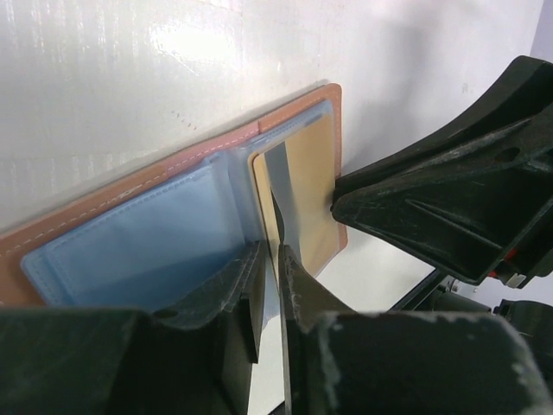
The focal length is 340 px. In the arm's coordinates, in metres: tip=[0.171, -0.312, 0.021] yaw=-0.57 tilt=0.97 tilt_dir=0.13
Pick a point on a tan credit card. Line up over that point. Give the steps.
Tan credit card: at (292, 172)
Going straight down, the gripper lands at: (256, 242)
Gap right in the image ≈ 0.023 m
Gap up in the image ≈ 0.029 m
Image right, in the arm's axes = (cos(yaw), sin(yaw)) = (cos(-0.57), sin(-0.57)) = (0.842, -0.540)
Image up, in the arm's axes = (-sin(yaw), cos(yaw)) = (0.540, 0.842)
Move = gap right × image right + gap up × image up = 0.023 × (0.842, -0.540) + 0.029 × (0.540, 0.842) = (0.035, 0.012) m
New position = tip + move = (0.171, -0.312) + (0.035, 0.012) = (0.206, -0.300) m
Distance to move = √(0.035² + 0.012²) = 0.037 m
Lined up before moving (within 0.02 m)? 0.037 ≥ 0.02, so no
